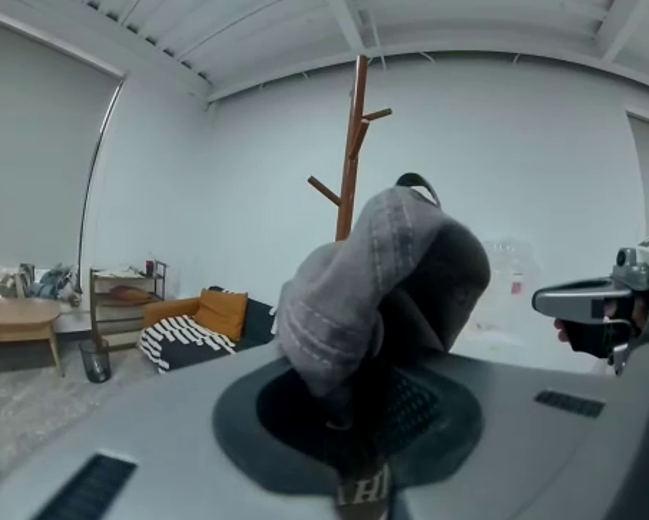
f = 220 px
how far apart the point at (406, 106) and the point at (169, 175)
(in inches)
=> 91.4
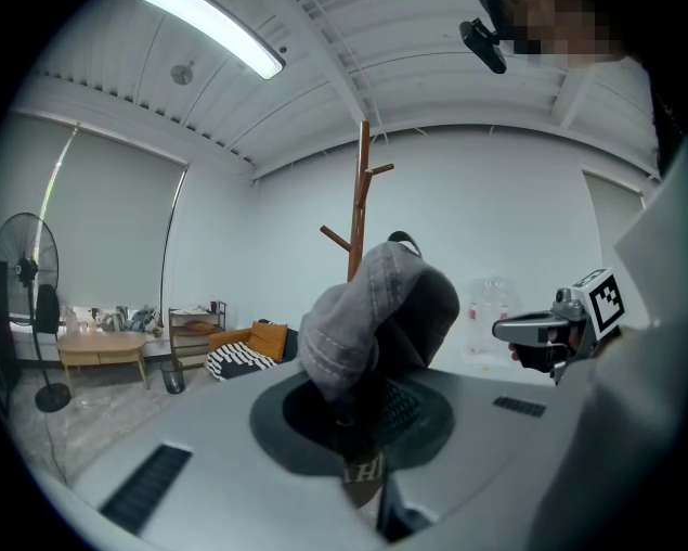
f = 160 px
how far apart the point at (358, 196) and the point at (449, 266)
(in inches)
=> 39.7
